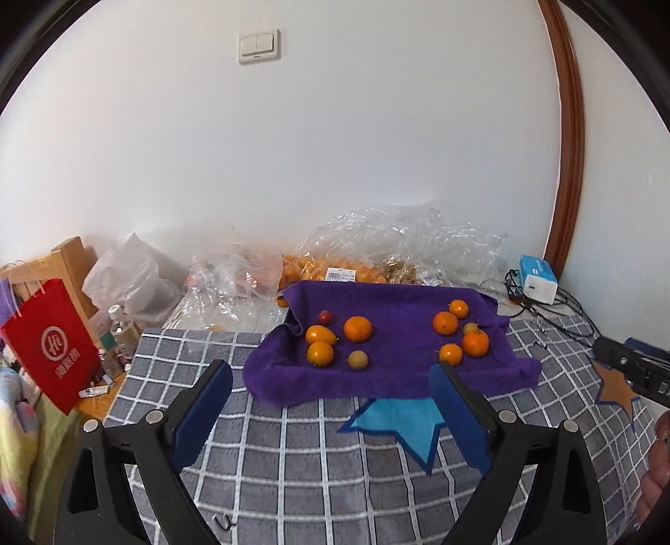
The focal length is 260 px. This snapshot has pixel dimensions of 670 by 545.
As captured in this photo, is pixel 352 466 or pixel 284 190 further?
pixel 284 190

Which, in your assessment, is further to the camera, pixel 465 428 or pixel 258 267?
pixel 258 267

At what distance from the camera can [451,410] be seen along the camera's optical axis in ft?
0.28

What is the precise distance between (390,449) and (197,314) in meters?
0.34

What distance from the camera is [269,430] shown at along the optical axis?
0.25 m

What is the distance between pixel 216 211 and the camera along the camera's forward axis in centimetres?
52.9

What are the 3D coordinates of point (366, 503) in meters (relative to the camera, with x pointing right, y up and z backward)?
(0.032, -0.194, -0.174)

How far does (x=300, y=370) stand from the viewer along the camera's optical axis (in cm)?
27.8

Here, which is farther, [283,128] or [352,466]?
[283,128]

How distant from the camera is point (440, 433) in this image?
239 millimetres

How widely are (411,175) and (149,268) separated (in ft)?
2.00

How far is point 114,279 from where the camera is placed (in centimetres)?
40.9

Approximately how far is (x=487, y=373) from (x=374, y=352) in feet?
0.52

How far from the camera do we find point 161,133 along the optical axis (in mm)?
420

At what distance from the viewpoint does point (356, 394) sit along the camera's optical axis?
286mm

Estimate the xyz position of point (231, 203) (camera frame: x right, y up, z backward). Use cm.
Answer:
(-22.3, 19.5, -52.2)

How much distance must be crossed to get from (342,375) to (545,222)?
714 millimetres

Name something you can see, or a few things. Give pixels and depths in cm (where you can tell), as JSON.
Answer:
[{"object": "pale round fruit", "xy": [358, 359], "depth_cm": 31.6}, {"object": "purple towel", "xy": [398, 372]}, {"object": "blue-white box", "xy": [537, 278], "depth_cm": 43.6}, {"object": "small red fruit", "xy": [324, 317], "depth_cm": 39.1}, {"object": "red paper bag", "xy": [50, 348]}]
